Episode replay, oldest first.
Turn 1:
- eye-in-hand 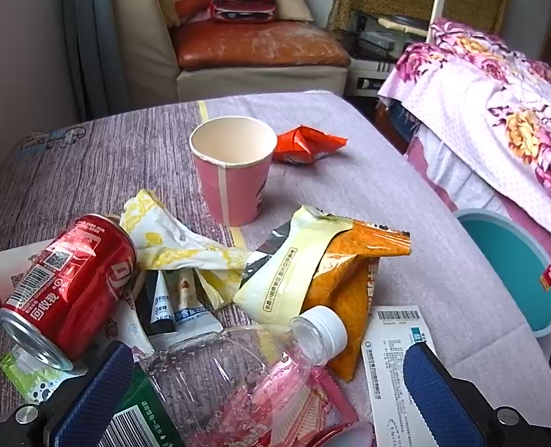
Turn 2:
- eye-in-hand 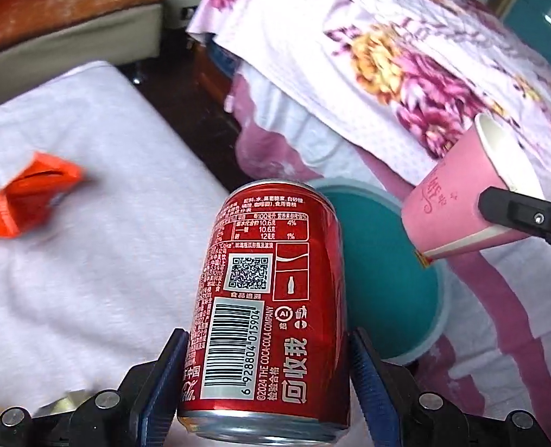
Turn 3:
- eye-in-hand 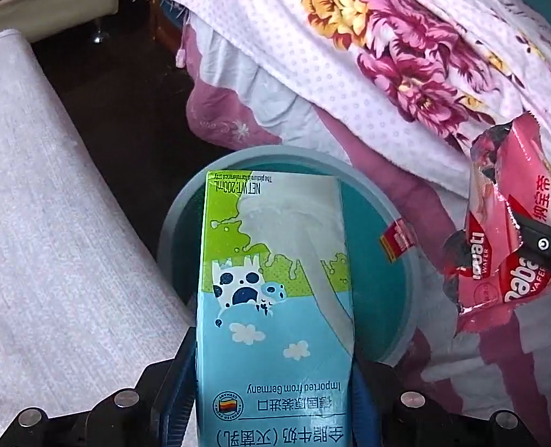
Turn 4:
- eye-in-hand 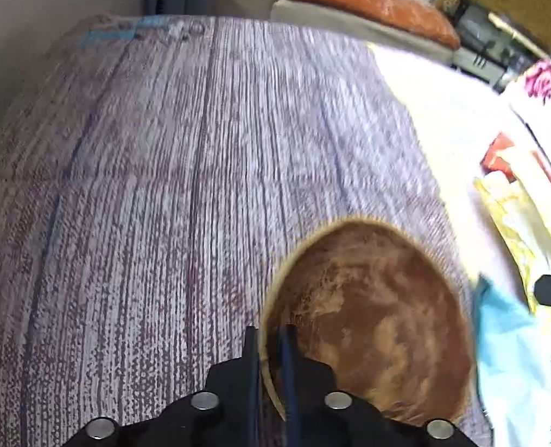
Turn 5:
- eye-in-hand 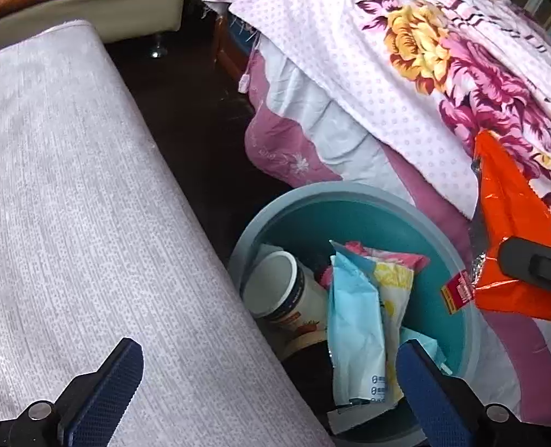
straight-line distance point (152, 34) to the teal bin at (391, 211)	99.0 centimetres
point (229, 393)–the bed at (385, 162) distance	34.8 centimetres
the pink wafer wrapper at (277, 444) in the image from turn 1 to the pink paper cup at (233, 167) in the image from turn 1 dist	19.3 centimetres
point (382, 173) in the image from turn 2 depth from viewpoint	47.9 centimetres
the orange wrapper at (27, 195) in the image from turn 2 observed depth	20.2 centimetres
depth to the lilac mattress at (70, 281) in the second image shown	20.8 centimetres
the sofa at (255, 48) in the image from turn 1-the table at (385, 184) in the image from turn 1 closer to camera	the table
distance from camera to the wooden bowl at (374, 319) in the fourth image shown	14.5 centimetres
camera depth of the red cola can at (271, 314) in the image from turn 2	9.3 centimetres
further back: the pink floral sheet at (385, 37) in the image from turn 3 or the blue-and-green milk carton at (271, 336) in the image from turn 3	the pink floral sheet
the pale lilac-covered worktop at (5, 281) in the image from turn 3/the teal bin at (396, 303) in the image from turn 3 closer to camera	the pale lilac-covered worktop
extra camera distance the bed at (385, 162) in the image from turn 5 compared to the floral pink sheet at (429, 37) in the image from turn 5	10.2 centimetres
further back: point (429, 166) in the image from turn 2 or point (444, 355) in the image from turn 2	point (444, 355) in the image from turn 2
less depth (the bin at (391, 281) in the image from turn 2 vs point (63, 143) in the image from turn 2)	point (63, 143) in the image from turn 2
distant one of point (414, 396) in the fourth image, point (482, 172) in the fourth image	point (482, 172) in the fourth image
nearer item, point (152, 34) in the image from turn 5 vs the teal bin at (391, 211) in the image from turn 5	the teal bin at (391, 211) in the image from turn 5
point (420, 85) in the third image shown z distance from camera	27.1 centimetres
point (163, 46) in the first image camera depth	94.2 centimetres
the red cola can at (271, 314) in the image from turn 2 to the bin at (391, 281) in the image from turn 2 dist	40.5 centimetres
